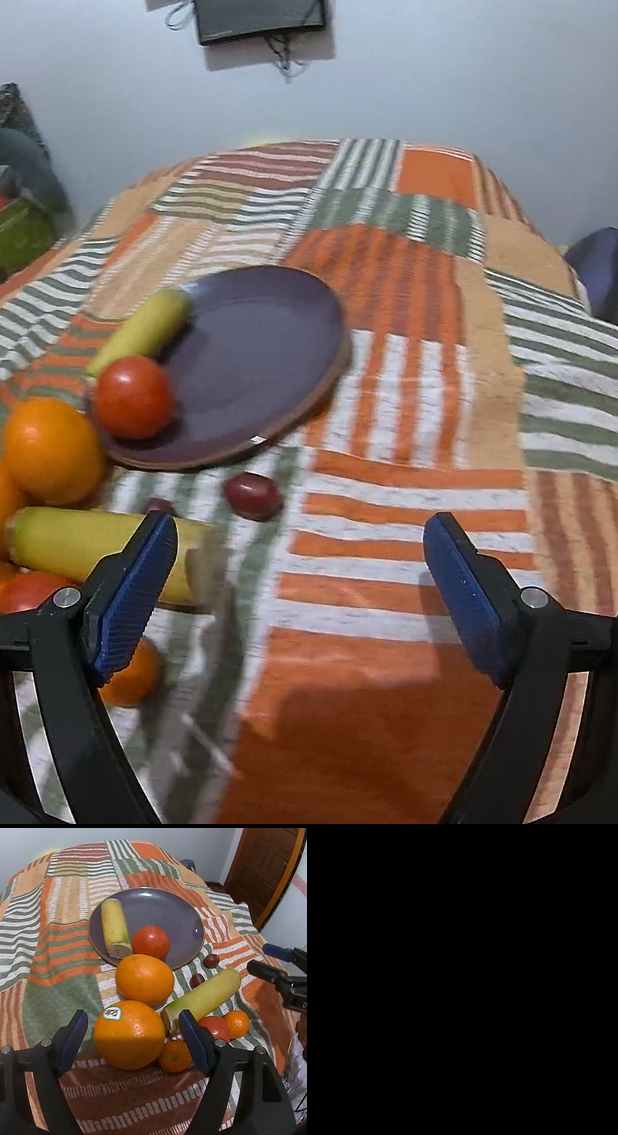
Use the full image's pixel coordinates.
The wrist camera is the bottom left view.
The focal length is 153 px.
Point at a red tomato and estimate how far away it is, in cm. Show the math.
Location: (151, 941)
Opposite edges: (132, 936), (170, 946)
Apparent size = √((170 - 132)² + (946 - 936)²) = 39 px
Actual size ≈ 5.0 cm
Depth = focal length · actual size / apparent size = 153 · 5.0 / 39 = 19.6 cm
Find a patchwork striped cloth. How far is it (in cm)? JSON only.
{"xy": [34, 961], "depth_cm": 20.7}
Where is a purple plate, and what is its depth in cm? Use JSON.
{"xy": [166, 911], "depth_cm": 26.4}
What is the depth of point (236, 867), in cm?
129.5
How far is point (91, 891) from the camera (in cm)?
31.1
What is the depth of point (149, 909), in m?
0.266
